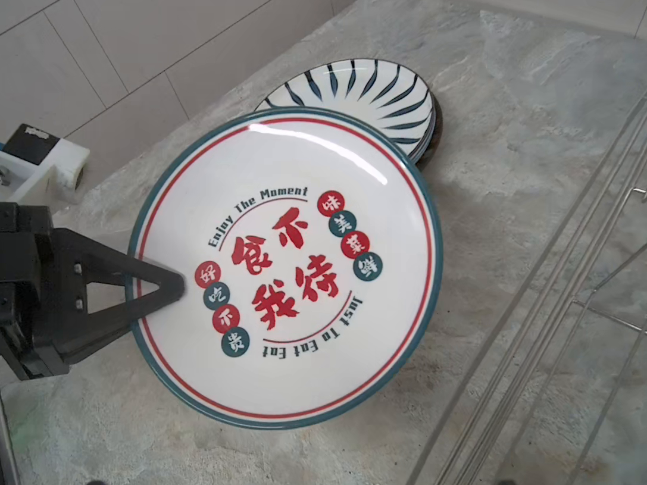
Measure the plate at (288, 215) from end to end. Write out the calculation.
Actual size ≈ 19.4 cm
Edge pixels: (277, 109), (296, 427)
Size in the image = √((296 − 277)² + (427 − 109)²) = 319 px
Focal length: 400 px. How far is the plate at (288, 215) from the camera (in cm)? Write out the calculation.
Depth = focal length × actual size ÷ size in the image = 400 × 19.4 ÷ 319 = 24.3 cm
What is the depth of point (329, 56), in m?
0.56
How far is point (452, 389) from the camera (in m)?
0.28
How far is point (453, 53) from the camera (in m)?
0.49
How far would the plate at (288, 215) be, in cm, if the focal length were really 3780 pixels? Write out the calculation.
Depth = focal length × actual size ÷ size in the image = 3780 × 19.4 ÷ 319 = 229.9 cm
